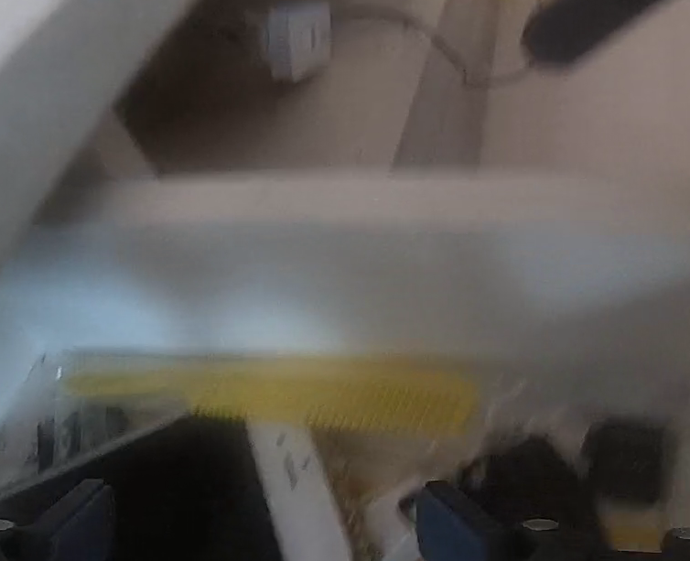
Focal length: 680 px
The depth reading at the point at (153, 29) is 8.2 inches.
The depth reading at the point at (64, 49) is 6.8 inches.
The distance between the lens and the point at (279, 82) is 14.7 inches.
